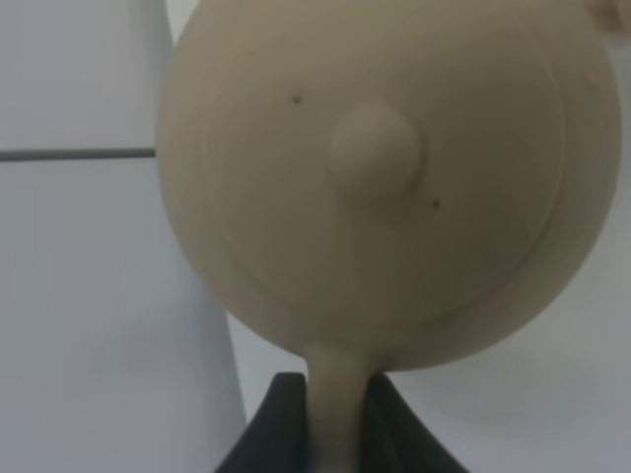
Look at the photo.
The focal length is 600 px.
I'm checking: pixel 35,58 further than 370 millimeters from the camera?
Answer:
No.
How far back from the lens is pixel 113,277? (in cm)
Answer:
About 24.4 centimeters.
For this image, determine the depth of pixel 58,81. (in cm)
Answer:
About 26.0 centimeters.
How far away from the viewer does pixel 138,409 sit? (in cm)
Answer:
About 23.8 centimeters.
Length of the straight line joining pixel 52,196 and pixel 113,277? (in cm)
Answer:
About 4.4 centimeters.
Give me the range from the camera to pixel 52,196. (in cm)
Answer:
About 25.2 centimeters.
